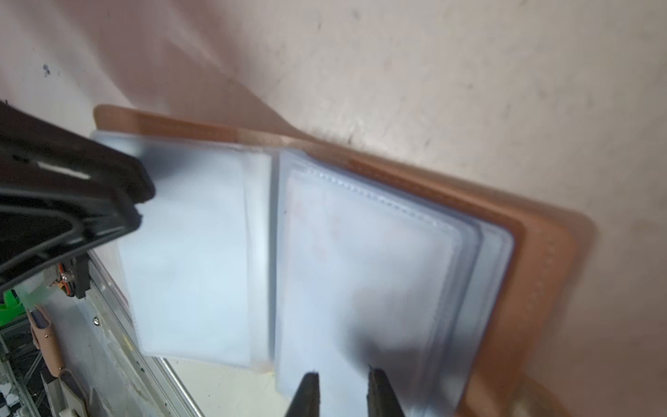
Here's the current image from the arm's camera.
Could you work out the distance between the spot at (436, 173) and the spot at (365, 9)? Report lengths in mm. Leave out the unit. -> 42
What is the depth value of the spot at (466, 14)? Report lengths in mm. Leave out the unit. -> 66
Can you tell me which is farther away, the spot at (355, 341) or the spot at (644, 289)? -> spot at (355, 341)
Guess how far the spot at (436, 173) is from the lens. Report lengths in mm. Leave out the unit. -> 80
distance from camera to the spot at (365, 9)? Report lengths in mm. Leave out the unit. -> 78
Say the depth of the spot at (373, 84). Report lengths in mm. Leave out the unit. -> 82
